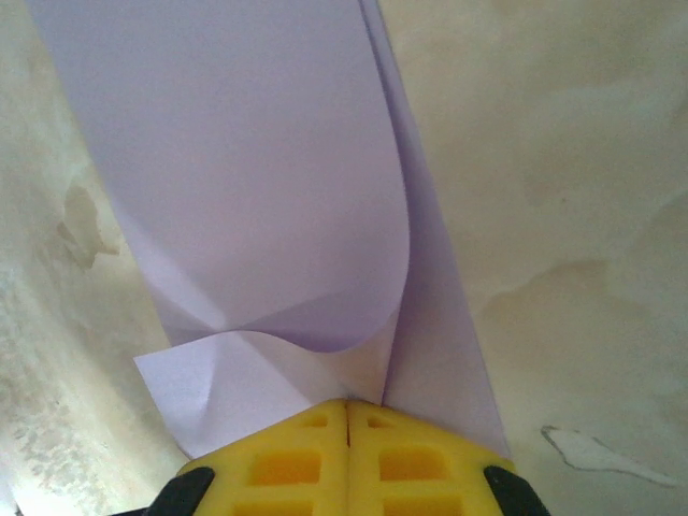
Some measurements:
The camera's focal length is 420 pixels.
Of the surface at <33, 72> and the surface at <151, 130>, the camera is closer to the surface at <151, 130>.
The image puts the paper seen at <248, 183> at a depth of 9 cm.
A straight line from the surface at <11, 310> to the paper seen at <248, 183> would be 24 cm long.
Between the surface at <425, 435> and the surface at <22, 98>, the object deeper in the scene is the surface at <22, 98>.
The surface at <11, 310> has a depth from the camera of 24 cm.
